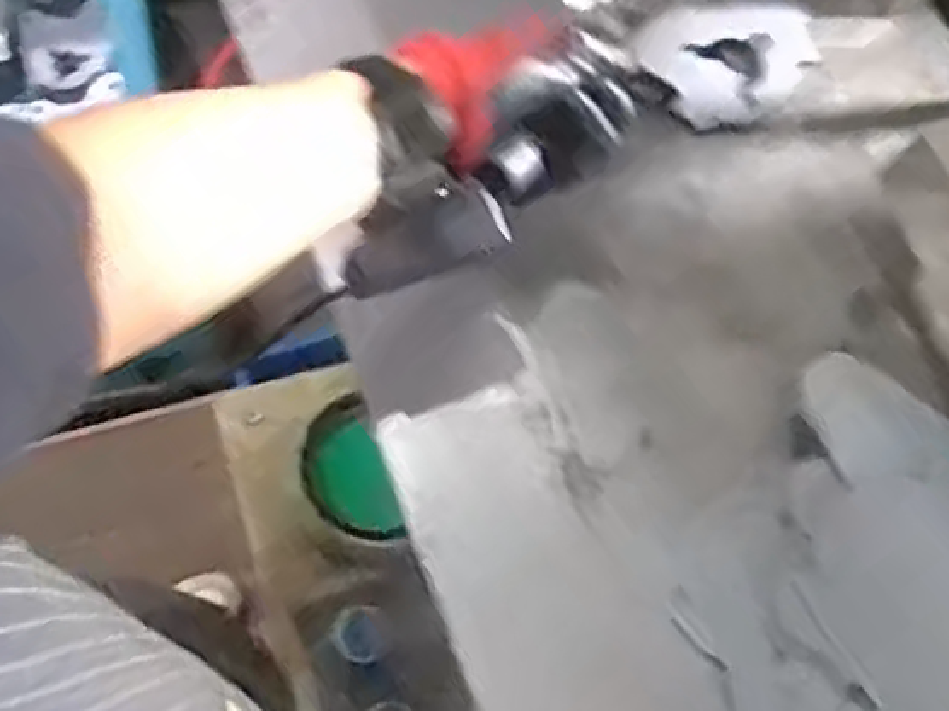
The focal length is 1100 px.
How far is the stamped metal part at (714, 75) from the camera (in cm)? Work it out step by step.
Edges: (634, 56), (821, 56)
True size ≈ 10.9 cm
Size in pixels = 821 − 634 = 187 px
Distance from the camera = focal length × true size ÷ size in pixels = 1100 × 10.9 ÷ 187 = 64.1 cm
